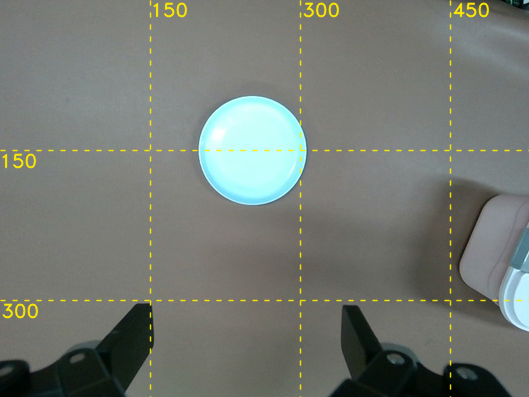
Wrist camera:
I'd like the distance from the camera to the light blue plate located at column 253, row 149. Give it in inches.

Close to 22.1 inches.

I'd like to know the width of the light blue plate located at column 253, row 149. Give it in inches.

I'd say 7.4 inches.

